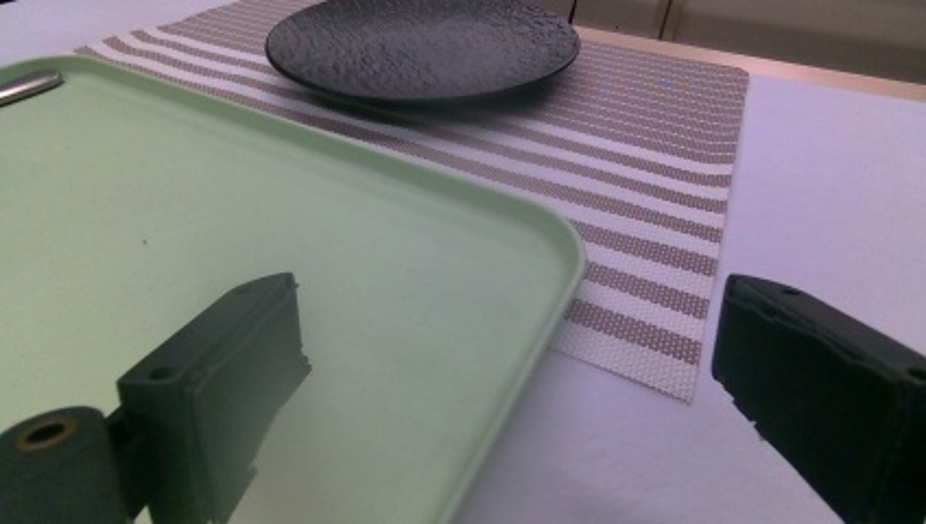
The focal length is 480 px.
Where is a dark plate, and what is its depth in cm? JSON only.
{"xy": [400, 51], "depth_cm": 32.8}
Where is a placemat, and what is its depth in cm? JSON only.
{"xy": [608, 145], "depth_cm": 25.7}
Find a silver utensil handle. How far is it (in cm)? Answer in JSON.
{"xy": [46, 79], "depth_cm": 30.4}
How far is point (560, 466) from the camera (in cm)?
13.4
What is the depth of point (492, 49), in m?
0.332
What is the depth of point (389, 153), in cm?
22.7
